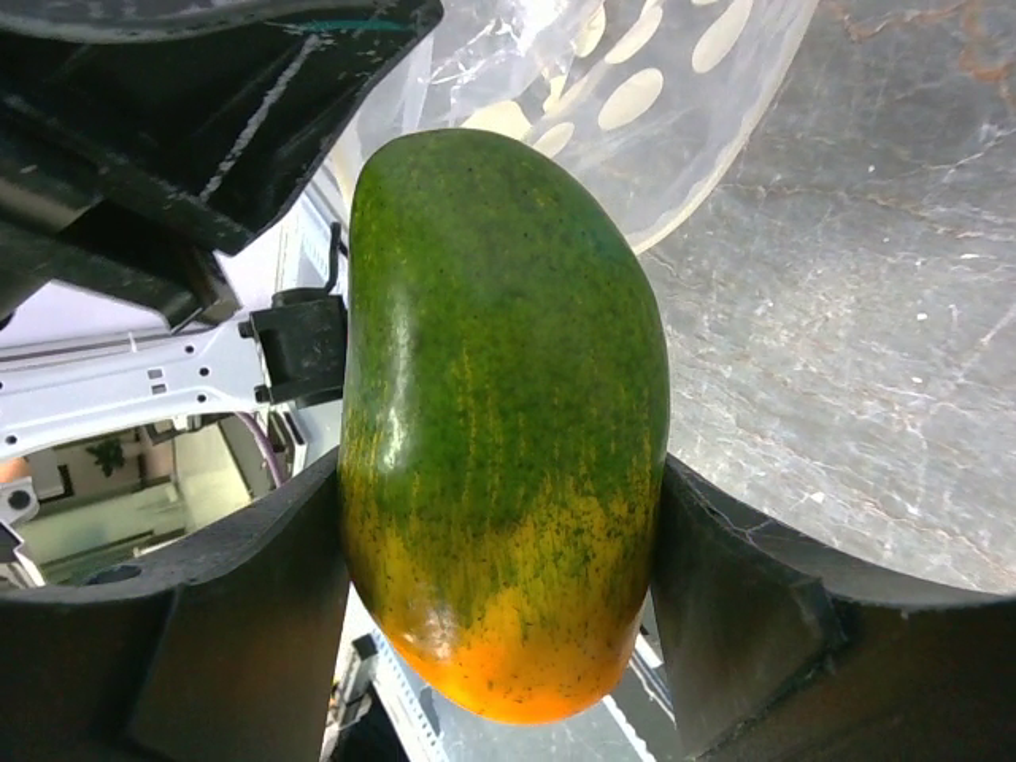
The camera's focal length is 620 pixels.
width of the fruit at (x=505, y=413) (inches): 2.3
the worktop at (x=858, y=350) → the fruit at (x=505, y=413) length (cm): 22.6
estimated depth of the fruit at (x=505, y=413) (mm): 100
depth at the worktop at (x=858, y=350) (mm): 266
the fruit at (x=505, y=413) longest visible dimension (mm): 106
